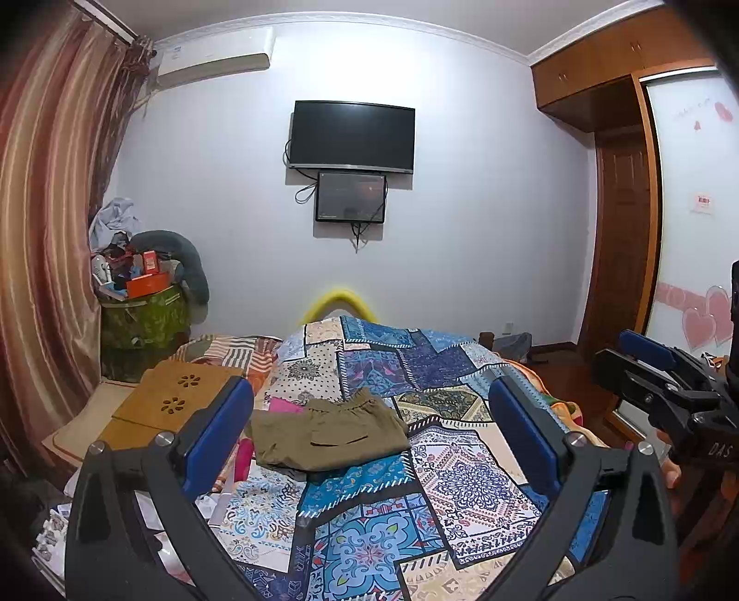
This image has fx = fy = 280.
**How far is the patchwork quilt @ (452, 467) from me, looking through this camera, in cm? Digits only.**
41.9

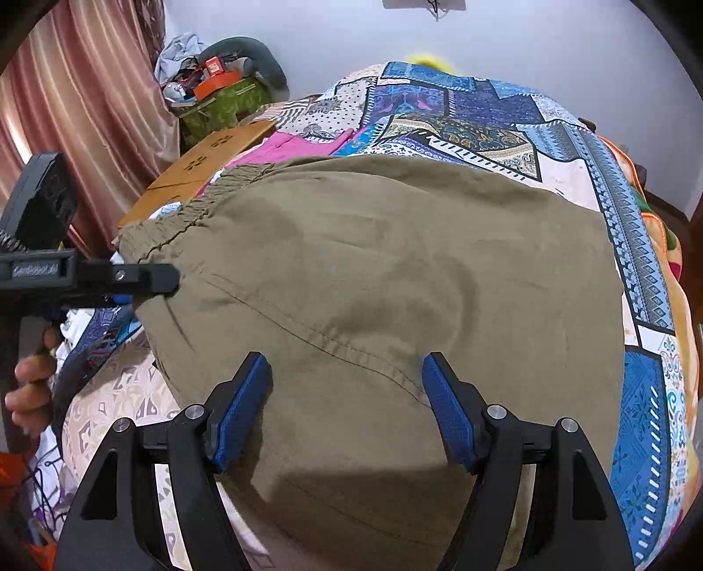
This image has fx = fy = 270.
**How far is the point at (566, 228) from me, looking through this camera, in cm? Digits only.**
15.8

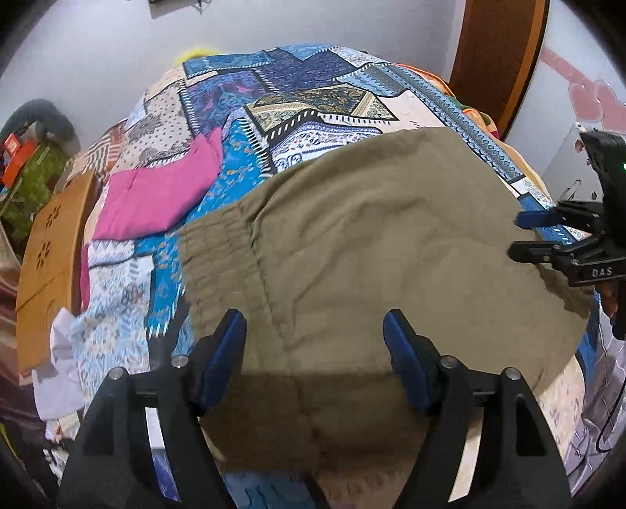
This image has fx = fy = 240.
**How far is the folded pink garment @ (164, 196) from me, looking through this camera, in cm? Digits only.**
30.3

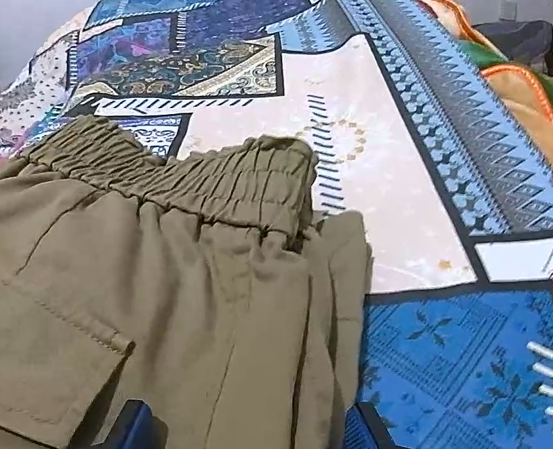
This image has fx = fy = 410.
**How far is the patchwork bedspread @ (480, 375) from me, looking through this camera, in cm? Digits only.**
14.0

